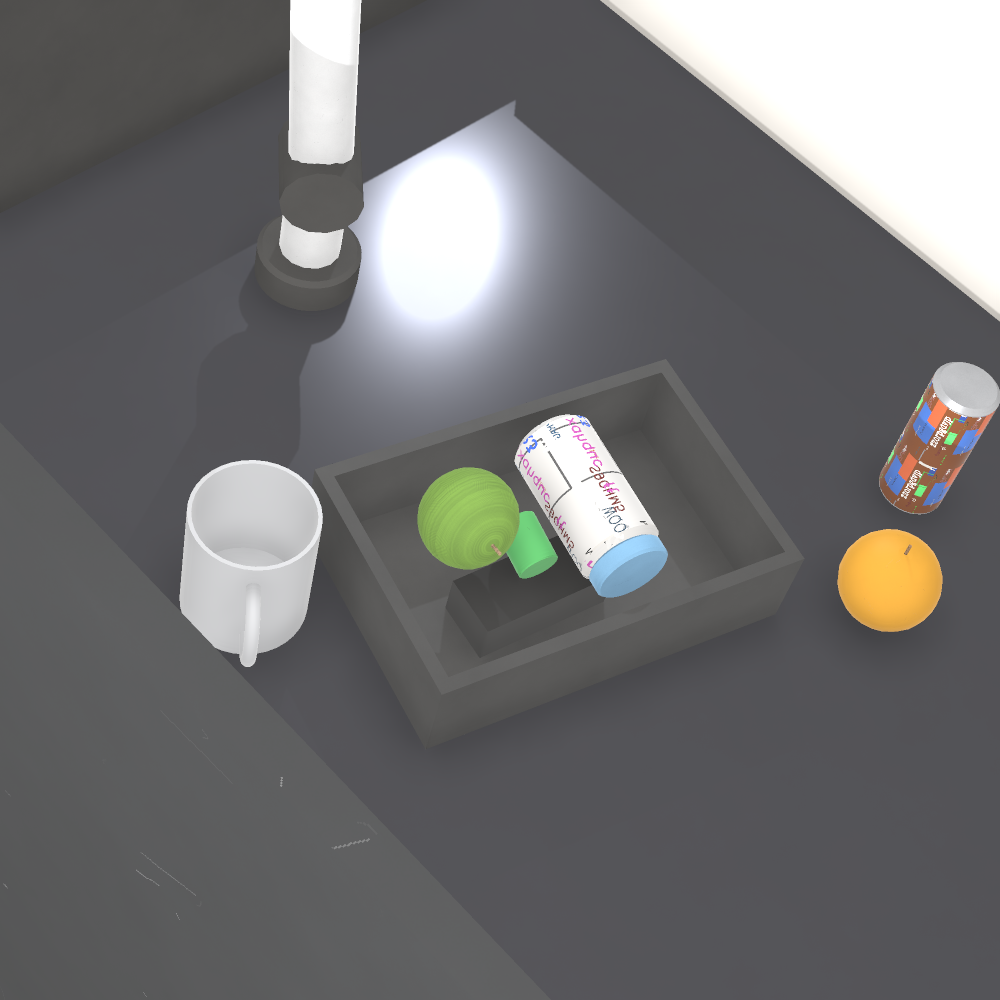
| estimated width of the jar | 0.06 m. |
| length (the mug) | 0.14 m. |
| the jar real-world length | 0.14 m. |
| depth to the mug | 1.45 m. |
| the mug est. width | 0.09 m. |
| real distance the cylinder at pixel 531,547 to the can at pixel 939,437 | 0.33 m. |
